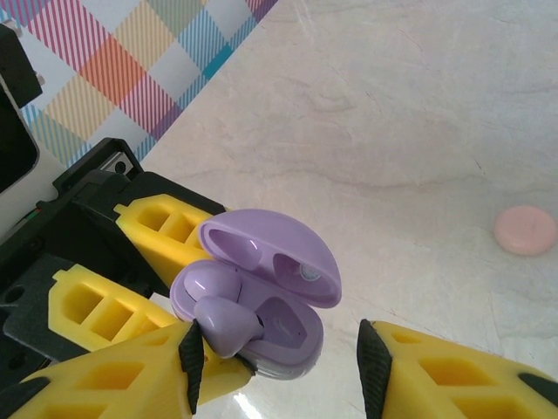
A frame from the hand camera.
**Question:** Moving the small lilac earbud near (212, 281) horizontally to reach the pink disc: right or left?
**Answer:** right

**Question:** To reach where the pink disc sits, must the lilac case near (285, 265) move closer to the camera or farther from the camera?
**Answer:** farther

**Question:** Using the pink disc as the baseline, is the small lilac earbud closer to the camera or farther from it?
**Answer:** closer

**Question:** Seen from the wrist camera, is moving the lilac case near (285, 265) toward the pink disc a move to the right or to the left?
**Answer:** right

